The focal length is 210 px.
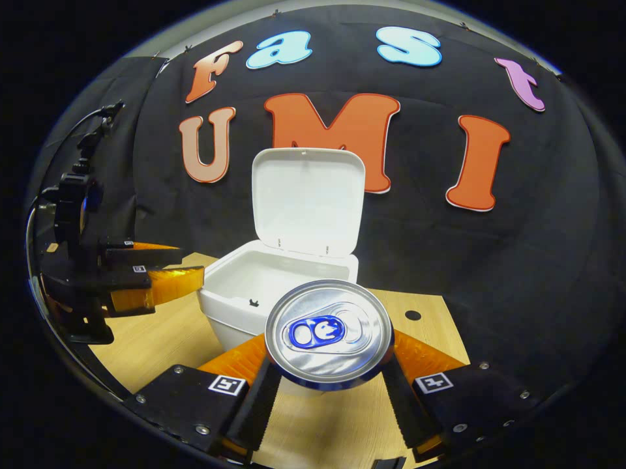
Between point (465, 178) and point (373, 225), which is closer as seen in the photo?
point (465, 178)

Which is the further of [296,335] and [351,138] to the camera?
[351,138]

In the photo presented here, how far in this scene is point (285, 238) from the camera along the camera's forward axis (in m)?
0.36

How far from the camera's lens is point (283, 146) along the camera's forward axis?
0.50m

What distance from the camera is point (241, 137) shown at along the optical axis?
0.53 metres

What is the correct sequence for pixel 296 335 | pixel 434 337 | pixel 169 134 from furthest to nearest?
pixel 169 134
pixel 434 337
pixel 296 335

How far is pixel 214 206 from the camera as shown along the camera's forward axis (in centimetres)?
69.1

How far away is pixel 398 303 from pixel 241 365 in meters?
0.62

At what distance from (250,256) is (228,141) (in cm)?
44.5

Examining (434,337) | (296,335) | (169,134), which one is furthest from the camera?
(169,134)

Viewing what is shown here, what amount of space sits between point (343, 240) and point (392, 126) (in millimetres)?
341

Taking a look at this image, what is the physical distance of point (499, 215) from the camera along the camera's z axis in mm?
405

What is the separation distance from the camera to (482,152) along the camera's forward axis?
354 mm

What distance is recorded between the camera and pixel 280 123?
47.0 centimetres

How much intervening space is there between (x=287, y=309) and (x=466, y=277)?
673 millimetres

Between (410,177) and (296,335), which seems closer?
(296,335)

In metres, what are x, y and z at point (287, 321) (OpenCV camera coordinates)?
(-0.015, 0.054, 0.105)

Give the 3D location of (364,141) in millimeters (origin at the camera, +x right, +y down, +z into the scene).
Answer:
(117, -251, 438)

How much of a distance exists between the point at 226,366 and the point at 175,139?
2.843 ft

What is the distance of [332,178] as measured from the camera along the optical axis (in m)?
0.30

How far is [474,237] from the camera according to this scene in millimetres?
469

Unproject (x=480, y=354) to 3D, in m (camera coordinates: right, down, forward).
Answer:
(0.686, 0.568, 0.504)

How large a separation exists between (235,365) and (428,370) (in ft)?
0.33
